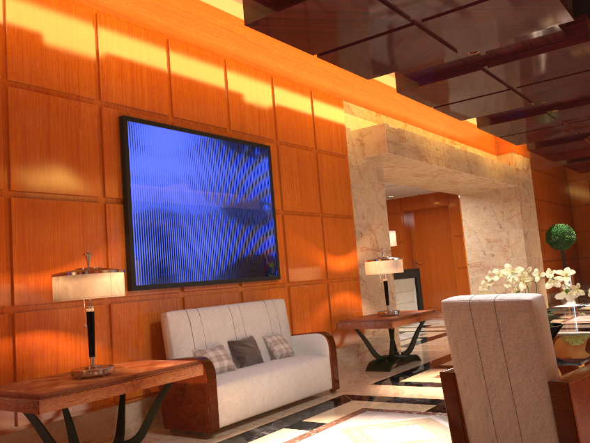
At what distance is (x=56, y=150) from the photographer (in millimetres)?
4596

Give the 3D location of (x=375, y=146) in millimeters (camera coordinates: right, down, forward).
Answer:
(1125, -1044, 8598)

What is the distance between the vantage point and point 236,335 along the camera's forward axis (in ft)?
18.1

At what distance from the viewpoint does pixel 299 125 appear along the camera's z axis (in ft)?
24.1

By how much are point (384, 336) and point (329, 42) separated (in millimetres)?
4363

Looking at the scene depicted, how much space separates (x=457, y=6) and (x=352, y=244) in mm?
3576

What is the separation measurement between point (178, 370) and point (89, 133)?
6.63 ft

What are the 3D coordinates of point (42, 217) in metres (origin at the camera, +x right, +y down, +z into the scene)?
(-1.83, -0.03, 4.44)

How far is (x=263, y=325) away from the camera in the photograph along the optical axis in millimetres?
5859

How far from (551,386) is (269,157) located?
4.36 m

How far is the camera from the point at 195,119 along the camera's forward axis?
5878mm

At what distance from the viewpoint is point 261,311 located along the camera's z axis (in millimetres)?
5907

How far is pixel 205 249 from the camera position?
570 centimetres

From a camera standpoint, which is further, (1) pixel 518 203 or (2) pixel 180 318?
(1) pixel 518 203

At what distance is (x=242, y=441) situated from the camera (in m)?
4.42

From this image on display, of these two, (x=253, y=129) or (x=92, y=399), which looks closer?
(x=92, y=399)

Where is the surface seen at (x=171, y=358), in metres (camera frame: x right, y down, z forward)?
(-0.99, 1.09, 4.94)

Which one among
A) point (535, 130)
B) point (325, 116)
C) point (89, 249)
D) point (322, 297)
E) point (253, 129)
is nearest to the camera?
point (89, 249)

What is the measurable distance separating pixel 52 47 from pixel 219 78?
6.25 ft

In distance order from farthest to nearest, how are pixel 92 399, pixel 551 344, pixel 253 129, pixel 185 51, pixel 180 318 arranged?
pixel 253 129
pixel 185 51
pixel 180 318
pixel 92 399
pixel 551 344

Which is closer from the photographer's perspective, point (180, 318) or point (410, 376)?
point (180, 318)

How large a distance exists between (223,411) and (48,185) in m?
2.13

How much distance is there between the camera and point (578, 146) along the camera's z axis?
12.3 meters
